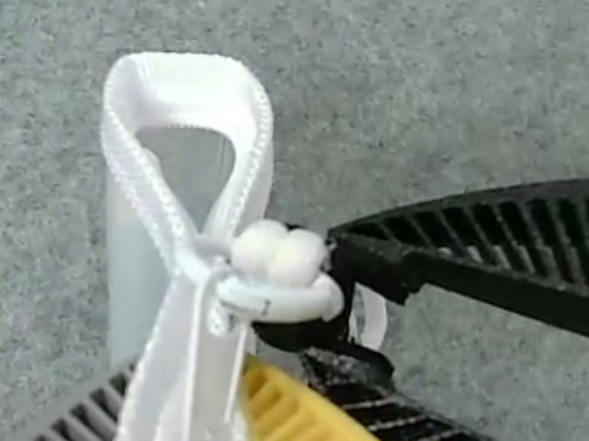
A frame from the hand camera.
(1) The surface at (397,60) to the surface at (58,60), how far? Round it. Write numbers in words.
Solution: seventeen centimetres
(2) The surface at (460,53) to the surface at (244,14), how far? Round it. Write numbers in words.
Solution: twelve centimetres
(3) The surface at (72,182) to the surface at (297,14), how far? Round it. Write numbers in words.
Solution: fifteen centimetres
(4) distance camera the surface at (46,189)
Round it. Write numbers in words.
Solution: thirty-four centimetres
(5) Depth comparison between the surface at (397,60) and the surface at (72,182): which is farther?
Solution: the surface at (397,60)
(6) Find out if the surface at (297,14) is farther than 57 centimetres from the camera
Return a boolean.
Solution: false
